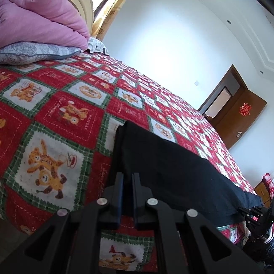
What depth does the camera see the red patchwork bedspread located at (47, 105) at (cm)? 15.1 centimetres
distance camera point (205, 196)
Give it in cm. 19.2 centimetres
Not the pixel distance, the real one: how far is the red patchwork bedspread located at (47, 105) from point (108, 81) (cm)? 26.4 centimetres
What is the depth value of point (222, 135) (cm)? 256.5 centimetres
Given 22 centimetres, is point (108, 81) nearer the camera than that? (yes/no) no
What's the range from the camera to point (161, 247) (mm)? 40 millimetres
